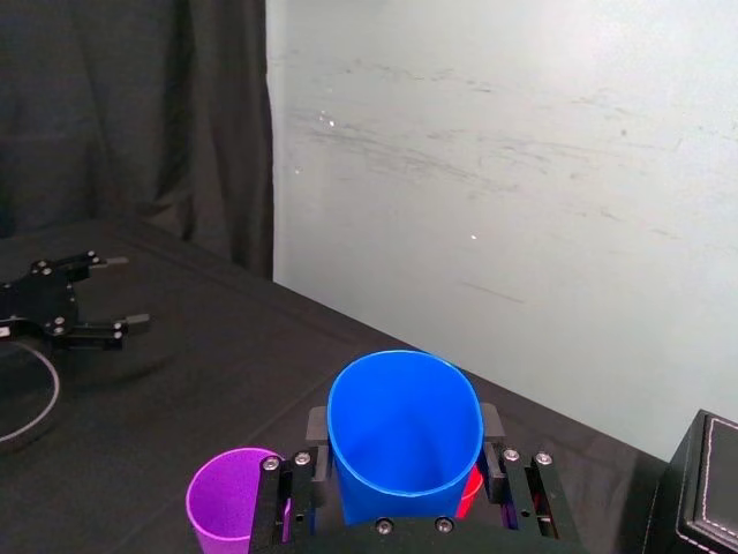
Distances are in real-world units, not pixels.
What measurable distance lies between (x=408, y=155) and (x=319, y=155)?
0.20m

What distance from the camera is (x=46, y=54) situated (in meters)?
0.67

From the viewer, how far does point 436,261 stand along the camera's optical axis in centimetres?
83.1

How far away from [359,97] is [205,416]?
0.60m

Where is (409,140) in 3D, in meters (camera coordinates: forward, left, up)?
(0.776, -0.062, 0.246)

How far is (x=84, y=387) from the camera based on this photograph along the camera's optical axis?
444 millimetres

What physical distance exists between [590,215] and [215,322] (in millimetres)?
542

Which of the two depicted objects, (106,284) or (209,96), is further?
(209,96)

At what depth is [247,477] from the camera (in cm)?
30.6

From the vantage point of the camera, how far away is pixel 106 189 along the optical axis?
0.80m

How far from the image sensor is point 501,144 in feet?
2.28

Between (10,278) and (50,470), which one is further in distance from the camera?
(10,278)

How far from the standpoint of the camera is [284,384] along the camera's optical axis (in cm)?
47.5

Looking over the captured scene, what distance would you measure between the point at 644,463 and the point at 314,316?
39.3 centimetres

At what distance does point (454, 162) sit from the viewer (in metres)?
0.75

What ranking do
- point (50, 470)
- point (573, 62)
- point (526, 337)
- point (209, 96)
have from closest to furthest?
point (50, 470)
point (573, 62)
point (526, 337)
point (209, 96)

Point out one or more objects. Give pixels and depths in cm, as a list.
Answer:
- purple cup (227, 510): 30.9 cm
- blue cup (404, 431): 19.6 cm

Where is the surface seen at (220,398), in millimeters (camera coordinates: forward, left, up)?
(448, 151, -113)
